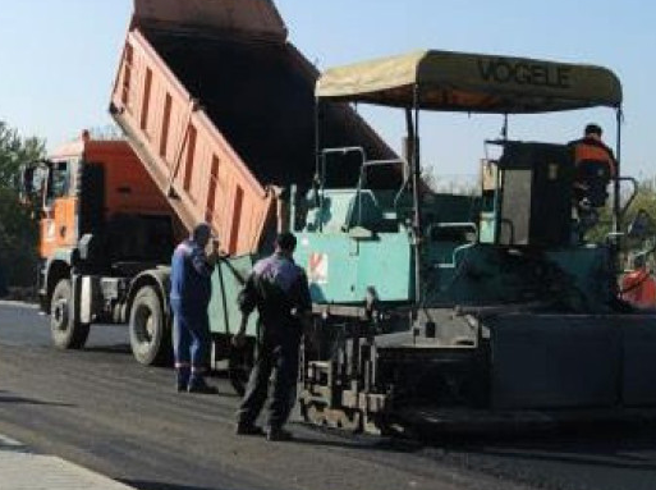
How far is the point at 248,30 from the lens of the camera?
16547 millimetres

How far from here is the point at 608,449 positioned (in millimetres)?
10191

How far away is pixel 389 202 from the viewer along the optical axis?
1236 centimetres

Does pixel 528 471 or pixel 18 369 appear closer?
pixel 528 471

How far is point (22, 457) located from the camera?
8.66m

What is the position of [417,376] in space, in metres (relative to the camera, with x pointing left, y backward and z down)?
(-0.68, -10.34, 1.00)

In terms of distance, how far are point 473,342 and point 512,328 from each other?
1.04ft

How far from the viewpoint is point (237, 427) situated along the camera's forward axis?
10748mm

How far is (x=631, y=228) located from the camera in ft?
39.1

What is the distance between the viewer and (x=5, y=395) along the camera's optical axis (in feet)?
42.3

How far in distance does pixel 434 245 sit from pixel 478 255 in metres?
0.40

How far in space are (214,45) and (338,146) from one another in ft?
9.02

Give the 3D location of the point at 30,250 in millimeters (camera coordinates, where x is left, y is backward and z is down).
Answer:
(9155, -42077, 152)

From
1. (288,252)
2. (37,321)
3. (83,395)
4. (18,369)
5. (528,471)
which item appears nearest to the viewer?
(528,471)

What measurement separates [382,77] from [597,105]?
2133 millimetres

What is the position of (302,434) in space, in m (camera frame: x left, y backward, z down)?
(0.20, -10.80, 1.50)

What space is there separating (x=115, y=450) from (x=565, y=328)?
3600mm

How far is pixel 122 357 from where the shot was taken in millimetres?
17451

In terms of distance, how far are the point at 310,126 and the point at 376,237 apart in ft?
11.1

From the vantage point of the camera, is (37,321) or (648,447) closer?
(648,447)

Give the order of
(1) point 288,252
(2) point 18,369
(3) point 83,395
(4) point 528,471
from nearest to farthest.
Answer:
(4) point 528,471, (1) point 288,252, (3) point 83,395, (2) point 18,369

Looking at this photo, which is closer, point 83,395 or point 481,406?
point 481,406

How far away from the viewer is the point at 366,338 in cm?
1049
